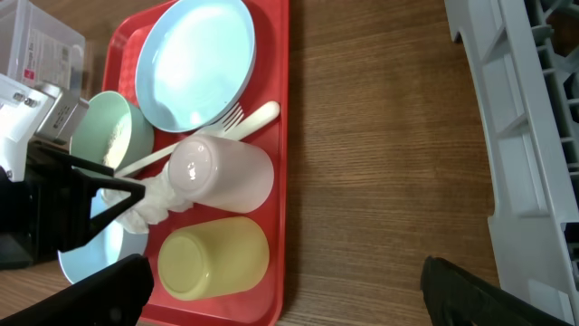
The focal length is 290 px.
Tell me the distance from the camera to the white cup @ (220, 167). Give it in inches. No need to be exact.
9 inches.
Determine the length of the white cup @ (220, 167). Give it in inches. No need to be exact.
4 inches.
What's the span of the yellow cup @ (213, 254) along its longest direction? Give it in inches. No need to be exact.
4 inches.
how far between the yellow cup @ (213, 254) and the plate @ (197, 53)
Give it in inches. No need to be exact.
10 inches.
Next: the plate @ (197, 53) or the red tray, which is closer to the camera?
The red tray.
